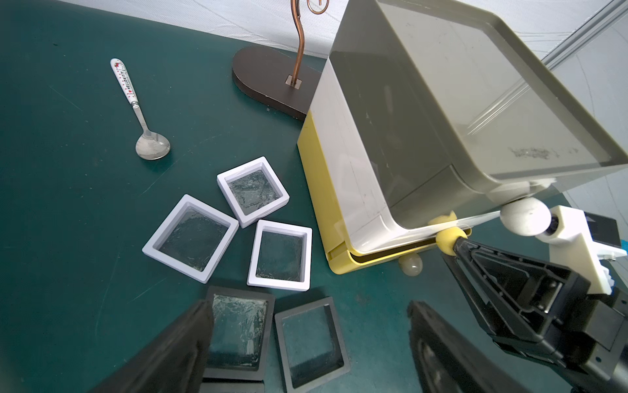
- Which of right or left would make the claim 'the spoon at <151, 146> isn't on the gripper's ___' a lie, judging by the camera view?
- Left.
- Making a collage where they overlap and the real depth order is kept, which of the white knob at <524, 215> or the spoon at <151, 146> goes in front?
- The white knob.
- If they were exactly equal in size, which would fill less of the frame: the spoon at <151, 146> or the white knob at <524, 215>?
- The spoon.
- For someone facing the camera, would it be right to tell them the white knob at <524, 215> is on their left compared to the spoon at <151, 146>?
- Yes.
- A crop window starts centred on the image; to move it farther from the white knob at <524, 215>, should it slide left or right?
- Left.
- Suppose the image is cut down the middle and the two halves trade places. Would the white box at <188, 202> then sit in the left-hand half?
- No.
